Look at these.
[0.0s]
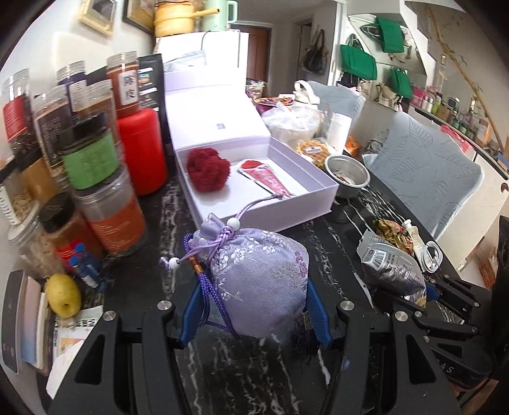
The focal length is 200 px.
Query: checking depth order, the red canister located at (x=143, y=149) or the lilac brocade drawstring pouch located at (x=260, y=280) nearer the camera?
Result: The lilac brocade drawstring pouch.
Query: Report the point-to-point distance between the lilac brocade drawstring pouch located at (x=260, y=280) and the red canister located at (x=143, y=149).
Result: Approx. 30.4 cm.
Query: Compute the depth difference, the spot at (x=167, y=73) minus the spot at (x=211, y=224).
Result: Approx. 25.2 cm.
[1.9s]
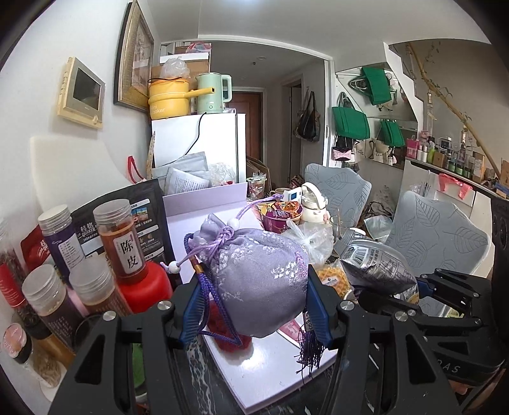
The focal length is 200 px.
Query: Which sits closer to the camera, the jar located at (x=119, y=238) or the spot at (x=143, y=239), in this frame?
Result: The jar located at (x=119, y=238).
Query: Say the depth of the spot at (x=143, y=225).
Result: Approx. 33.2 cm.
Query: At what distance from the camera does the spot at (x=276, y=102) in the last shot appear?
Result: Approx. 305.5 cm.
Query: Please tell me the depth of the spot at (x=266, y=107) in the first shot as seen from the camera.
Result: Approx. 54.7 cm.
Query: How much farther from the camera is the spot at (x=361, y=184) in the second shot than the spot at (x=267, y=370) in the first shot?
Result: 54.3 cm.
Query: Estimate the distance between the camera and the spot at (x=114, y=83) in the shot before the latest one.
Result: Approx. 19.7 cm.
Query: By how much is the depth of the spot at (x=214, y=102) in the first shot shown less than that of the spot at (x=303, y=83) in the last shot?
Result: 167.8 cm.
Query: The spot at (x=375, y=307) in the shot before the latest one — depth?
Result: Approx. 19.7 cm.
